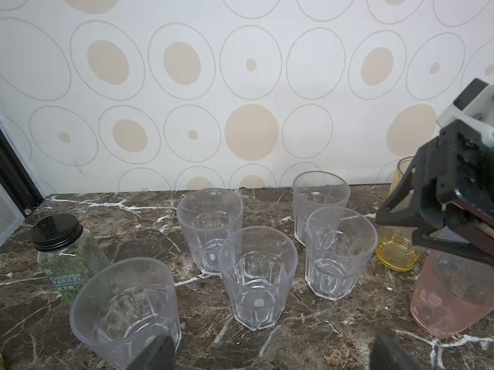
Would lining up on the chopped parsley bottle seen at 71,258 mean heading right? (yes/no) No.
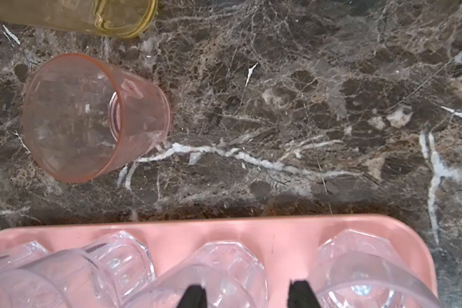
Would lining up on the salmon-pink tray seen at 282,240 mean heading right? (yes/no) Yes.
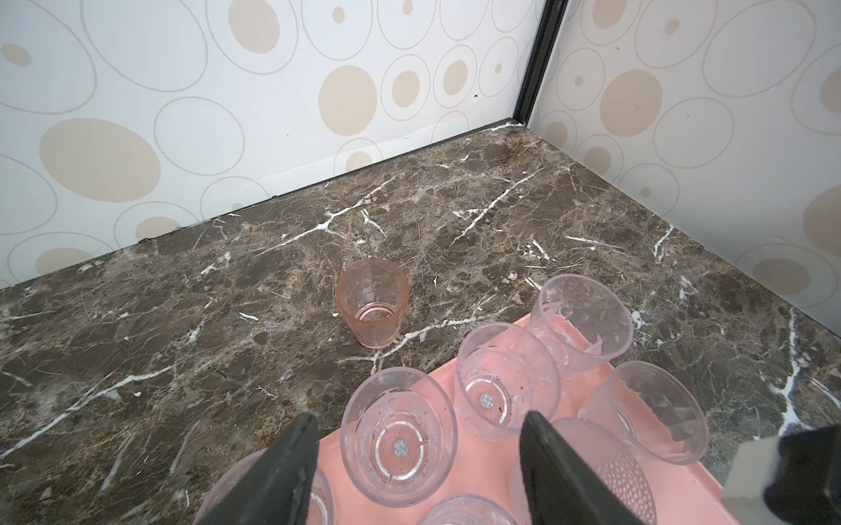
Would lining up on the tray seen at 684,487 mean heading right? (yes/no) Yes.
